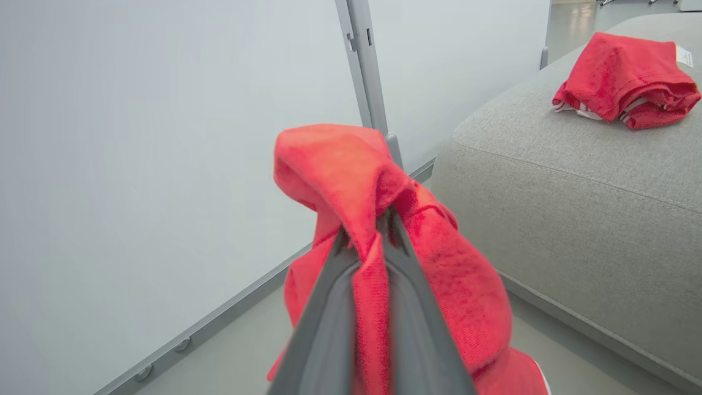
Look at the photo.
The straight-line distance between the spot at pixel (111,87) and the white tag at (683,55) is 74.3 cm.
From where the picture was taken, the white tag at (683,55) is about 33.8 cm away.
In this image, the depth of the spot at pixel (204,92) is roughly 47.8 cm.
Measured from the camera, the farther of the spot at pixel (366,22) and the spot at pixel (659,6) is the spot at pixel (659,6).
